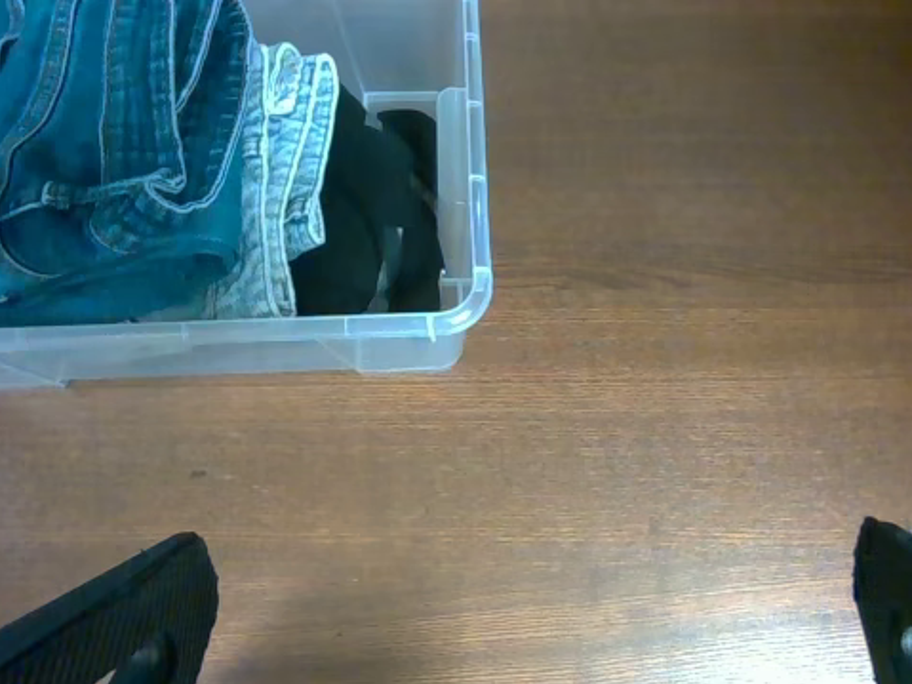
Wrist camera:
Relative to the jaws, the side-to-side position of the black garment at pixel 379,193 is 8.2cm left.
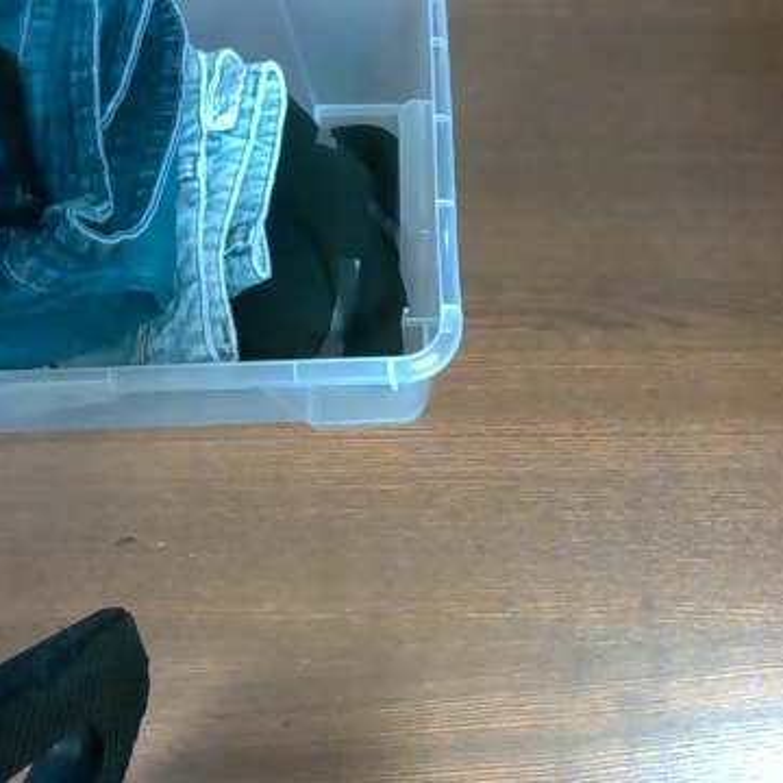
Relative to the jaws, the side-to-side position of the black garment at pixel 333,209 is 8.3cm left.
